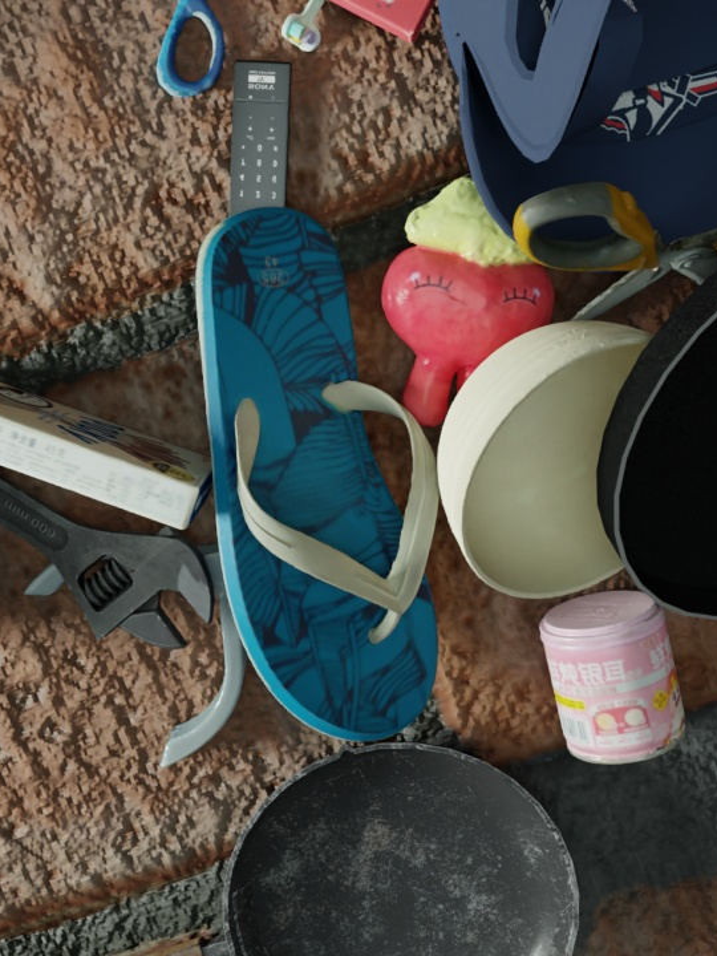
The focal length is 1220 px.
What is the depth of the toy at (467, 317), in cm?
64.2
